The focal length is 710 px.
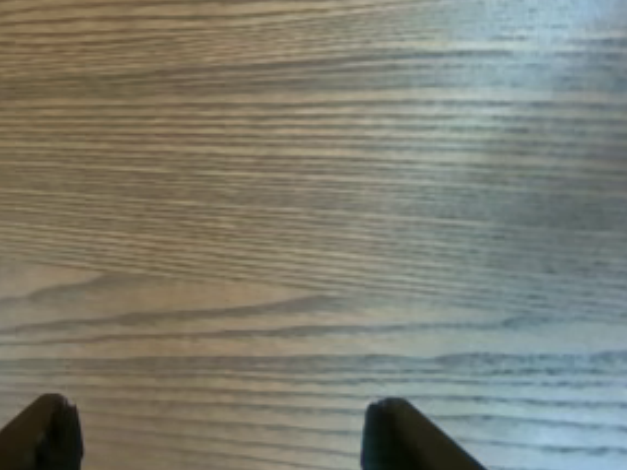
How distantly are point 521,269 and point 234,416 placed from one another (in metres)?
0.138

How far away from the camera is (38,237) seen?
33.1 cm

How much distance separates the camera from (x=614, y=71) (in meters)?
0.224

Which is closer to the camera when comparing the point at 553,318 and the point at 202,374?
the point at 553,318

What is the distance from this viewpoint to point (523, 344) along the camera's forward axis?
0.258 metres

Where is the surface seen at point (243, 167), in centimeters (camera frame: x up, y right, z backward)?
(2.7, -2.8, -28.0)

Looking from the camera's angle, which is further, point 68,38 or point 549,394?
point 68,38

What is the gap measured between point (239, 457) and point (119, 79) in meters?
0.173

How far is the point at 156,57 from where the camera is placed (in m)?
0.281

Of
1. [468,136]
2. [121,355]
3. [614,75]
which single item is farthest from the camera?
[121,355]

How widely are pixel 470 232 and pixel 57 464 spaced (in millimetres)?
190

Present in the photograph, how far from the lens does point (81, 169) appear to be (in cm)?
31.0

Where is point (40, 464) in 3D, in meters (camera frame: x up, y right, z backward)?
(-0.026, -0.030, -0.078)

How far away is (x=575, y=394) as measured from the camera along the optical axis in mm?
257

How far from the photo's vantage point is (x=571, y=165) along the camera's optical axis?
0.776 ft

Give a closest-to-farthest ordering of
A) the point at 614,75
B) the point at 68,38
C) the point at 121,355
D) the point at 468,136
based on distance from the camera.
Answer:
the point at 614,75, the point at 468,136, the point at 68,38, the point at 121,355

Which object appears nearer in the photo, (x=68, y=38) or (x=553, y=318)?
(x=553, y=318)

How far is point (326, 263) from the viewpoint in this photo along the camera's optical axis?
0.911 ft

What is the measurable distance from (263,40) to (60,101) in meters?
0.105

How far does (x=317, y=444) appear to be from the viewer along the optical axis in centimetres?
30.1

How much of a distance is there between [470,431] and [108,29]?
0.699ft

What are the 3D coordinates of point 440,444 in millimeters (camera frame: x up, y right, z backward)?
(-22, 13, -81)

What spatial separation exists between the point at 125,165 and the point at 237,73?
0.069m
